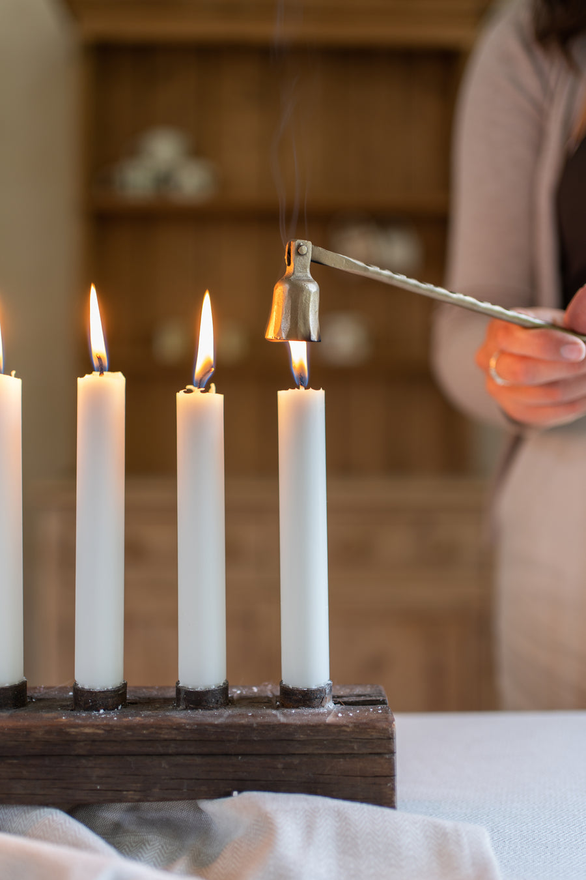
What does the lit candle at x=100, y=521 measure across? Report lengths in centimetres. approx. 1.9 cm
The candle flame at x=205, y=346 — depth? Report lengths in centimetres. approx. 47.2 cm
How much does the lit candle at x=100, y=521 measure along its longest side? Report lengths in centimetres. approx. 17.7 cm
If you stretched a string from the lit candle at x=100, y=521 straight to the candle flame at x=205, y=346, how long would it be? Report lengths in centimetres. approx. 9.0 cm
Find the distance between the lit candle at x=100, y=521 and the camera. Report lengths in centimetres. approx. 47.2 cm
